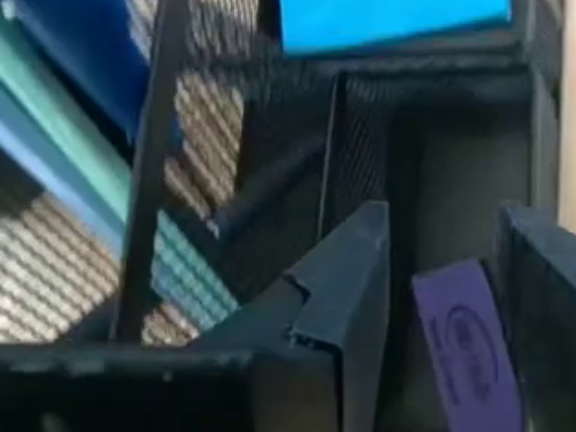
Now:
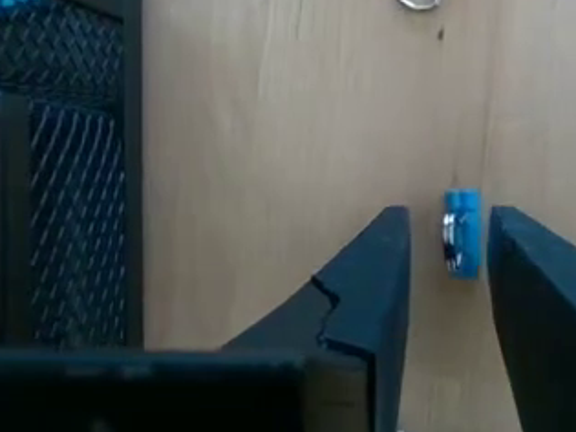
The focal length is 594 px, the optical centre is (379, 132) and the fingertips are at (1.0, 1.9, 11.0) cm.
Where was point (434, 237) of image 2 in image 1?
out of view
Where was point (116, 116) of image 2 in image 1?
[551, 102]
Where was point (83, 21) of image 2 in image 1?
[546, 29]
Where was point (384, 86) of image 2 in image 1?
out of view
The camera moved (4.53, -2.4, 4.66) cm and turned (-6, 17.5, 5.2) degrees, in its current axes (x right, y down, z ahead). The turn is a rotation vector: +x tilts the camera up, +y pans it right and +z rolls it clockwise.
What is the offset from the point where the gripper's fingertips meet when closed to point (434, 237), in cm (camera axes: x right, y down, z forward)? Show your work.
Match in image 1: out of view, so can't triangulate
Depth ≈ 11.2 cm
Right of the camera = (x - centre x) * depth / focal length = (434 - 379) * 11.2 / 594 = 1.0 cm
Down from the camera = (y - centre y) * depth / focal length = (237 - 132) * 11.2 / 594 = 2.0 cm
From the fingertips = (right, down, depth) - fingertips = (1.0, 2.0, 11.2) - (1.0, 1.9, 11.0) = (0.0, 0.1, 0.2) cm
Between the fingers? yes
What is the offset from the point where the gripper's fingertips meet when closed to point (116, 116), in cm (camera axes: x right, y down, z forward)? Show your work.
Match in image 1: (551, 102)
Lens distortion: small
Corrected for the turn = (551, 102) rotated by (6, -17.5, -5.2) degrees = (360, 34)
Parallax in x = 360 - 116 = 244 px
Pixels from centre = 360 - 379 = -19 px
Depth = (focal length * move right - pixels from centre * move ahead) / parallax = (594 * 4.53 - (-19) * 4.66) / 244 = (2690.82 - (-88.54)) / 244 = 2779.36 / 244 = 11.4 cm
Right of the camera = (x - centre x) * depth / focal length = (116 - 379) * 11.4 / 594 = -5.0 cm
Down from the camera = (y - centre y) * depth / focal length = (116 - 132) * 11.4 / 594 = -0.3 cm
From the fingertips = (right, down, depth) - fingertips = (-5.0, -0.3, 11.4) - (1.0, 1.9, 11.0) = (-6.0, -2.2, 0.4) cm
Between the fingers? no
